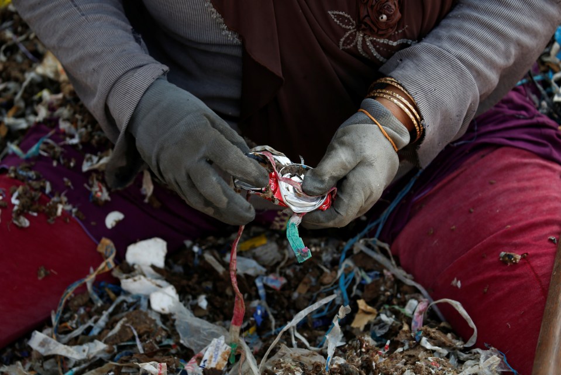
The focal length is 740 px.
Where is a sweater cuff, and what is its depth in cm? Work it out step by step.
Location: (436, 94)
Opposite edges: (418, 43), (452, 139)
Size in the image = √((452 - 418)² + (139 - 43)²) = 102 px
Physical size ≈ 10.8 cm
Distance = focal length × physical size / size in the image = 740 × 10.8 / 102 = 78.4 cm
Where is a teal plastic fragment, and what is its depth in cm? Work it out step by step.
Location: (296, 239)
Opposite edges: (290, 218), (303, 261)
Size in the image = √((303 - 290)² + (261 - 218)²) = 45 px
Physical size ≈ 4.5 cm
Distance = focal length × physical size / size in the image = 740 × 4.5 / 45 = 74.0 cm
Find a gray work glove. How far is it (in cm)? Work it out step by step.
Location: (195, 151)
Opposite edges: (143, 95), (253, 217)
Size in the image = √((253 - 143)² + (217 - 95)²) = 164 px
Physical size ≈ 16.3 cm
Distance = focal length × physical size / size in the image = 740 × 16.3 / 164 = 73.5 cm
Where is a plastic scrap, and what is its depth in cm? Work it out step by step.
Location: (238, 294)
Opposite edges: (236, 343), (240, 226)
Size in the image = √((240 - 236)² + (343 - 226)²) = 117 px
Physical size ≈ 12.6 cm
Distance = focal length × physical size / size in the image = 740 × 12.6 / 117 = 79.7 cm
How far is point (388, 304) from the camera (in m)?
0.85
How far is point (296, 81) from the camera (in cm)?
79.8
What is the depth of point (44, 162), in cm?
92.2
